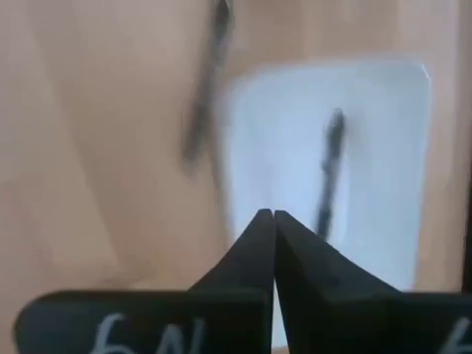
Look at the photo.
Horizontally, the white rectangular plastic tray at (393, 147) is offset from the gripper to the right.
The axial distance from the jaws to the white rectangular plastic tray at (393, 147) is 21 centimeters.
